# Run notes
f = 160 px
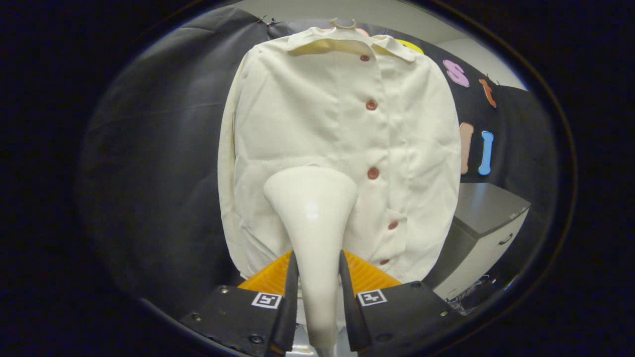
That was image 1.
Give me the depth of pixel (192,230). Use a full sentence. Pixel (192,230) appears at a camera distance of 10.5 inches.
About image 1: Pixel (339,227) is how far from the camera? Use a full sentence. The camera's distance to pixel (339,227) comes out to 5.5 inches.
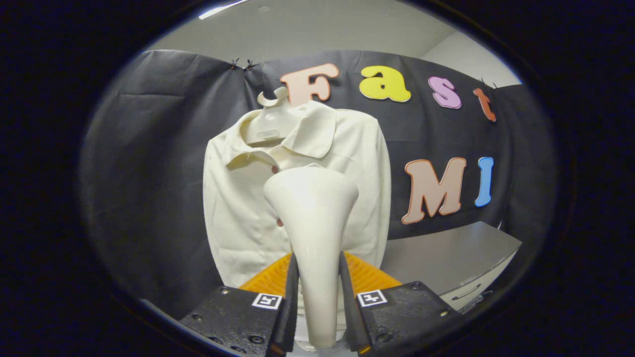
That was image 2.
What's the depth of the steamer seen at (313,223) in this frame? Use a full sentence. From the lens, the steamer seen at (313,223) is about 5.3 inches away.
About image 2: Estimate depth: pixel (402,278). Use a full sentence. In camera coordinates, pixel (402,278) has a depth of 10.2 inches.
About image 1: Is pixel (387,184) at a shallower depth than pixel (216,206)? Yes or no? yes
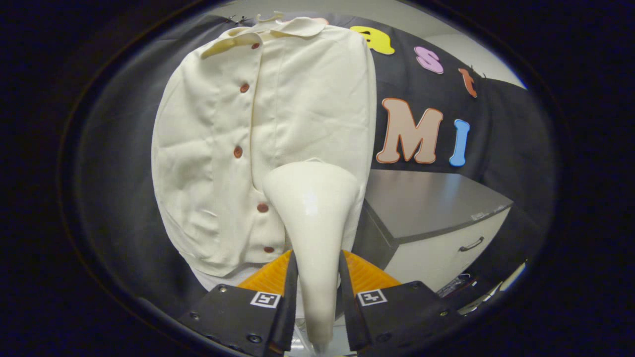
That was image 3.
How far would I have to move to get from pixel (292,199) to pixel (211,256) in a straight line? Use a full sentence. Taking depth into account, pixel (292,199) and pixel (211,256) are 8.8 inches apart.
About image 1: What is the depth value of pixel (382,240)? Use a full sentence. In camera coordinates, pixel (382,240) has a depth of 7.7 inches.
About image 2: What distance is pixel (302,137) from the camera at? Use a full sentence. The z-distance from the camera to pixel (302,137) is 10.0 inches.
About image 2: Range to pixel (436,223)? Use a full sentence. In camera coordinates, pixel (436,223) has a depth of 23.2 inches.
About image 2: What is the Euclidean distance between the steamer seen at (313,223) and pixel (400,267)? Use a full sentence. Measured in 3D, the distance from the steamer seen at (313,223) to pixel (400,267) is 12.9 inches.
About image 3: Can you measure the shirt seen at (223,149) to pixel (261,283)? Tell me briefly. Straight-line distance, the shirt seen at (223,149) to pixel (261,283): 7.0 inches.
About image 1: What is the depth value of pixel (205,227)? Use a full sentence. From the look of it, pixel (205,227) is 11.4 inches from the camera.
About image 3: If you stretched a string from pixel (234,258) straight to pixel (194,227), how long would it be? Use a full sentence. The direct distance between pixel (234,258) and pixel (194,227) works out to 3.5 inches.
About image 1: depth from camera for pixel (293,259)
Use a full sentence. The range from the camera to pixel (293,259) is 4.8 inches.
